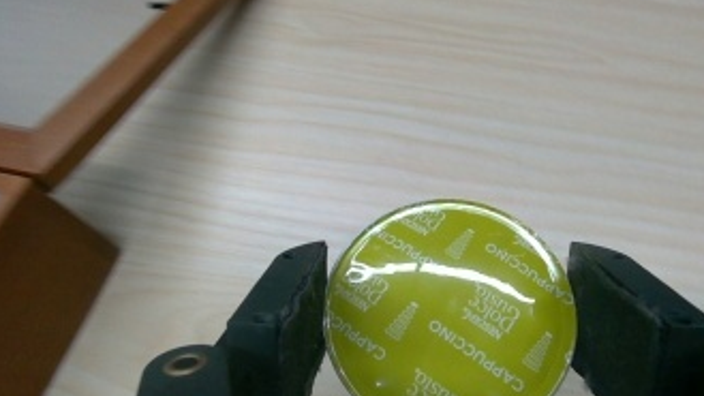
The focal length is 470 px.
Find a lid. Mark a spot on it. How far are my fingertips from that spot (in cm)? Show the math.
Where the fingertips would meet: at (442, 270), depth ≈ 11.2 cm
Lid: at (452, 313), depth ≈ 8.6 cm
Ahead = object depth - fingertip depth = 8.6 - 11.2 = -2.6 cm
Right of the fingertips ≈ 0.0 cm
Down from the fingertips ≈ 0.6 cm
Straight-line distance = √(ahead² + right² + down²) = √((-2.6)² + 0.0² + 0.6²) = 2.7 cm
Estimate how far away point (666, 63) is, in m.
0.22
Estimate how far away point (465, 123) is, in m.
0.21
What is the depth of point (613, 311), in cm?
7.8
